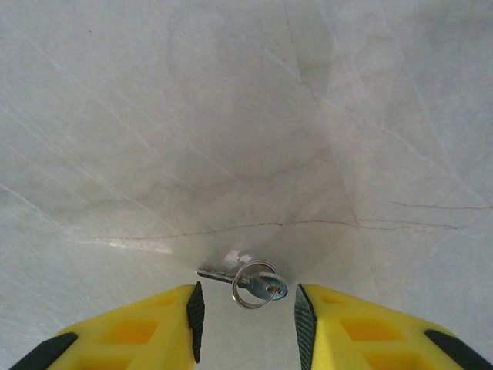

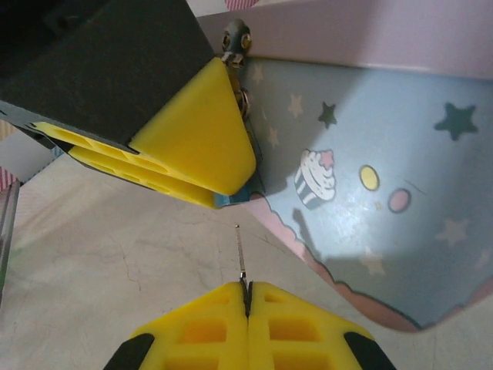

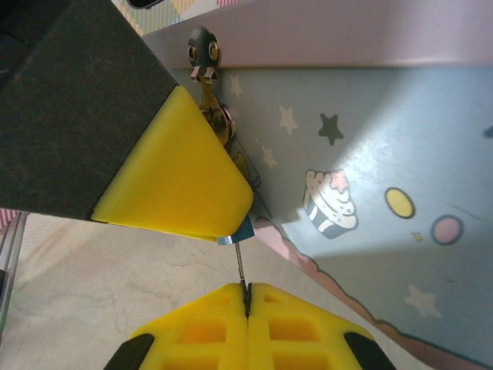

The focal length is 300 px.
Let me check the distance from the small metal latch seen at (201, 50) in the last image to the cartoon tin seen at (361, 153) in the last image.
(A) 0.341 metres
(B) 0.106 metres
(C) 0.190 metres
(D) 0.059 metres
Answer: D
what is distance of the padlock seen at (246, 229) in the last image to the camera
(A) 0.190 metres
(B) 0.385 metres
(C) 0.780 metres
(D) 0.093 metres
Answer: D
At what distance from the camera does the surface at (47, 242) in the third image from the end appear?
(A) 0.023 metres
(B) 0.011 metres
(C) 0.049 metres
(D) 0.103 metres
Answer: D
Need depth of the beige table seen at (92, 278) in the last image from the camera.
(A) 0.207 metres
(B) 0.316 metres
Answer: B
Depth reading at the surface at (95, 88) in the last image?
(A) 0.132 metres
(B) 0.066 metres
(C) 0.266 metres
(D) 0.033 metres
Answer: B
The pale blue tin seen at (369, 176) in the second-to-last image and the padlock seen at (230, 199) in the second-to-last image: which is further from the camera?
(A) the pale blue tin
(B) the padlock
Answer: B
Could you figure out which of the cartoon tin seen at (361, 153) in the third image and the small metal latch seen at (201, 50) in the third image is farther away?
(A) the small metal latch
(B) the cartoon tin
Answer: A
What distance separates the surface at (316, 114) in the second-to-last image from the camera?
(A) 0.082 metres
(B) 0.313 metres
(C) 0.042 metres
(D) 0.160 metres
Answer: A
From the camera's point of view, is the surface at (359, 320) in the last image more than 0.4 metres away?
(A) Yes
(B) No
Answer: B
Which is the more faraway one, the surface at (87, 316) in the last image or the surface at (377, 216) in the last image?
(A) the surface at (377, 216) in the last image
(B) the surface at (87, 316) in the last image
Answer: B
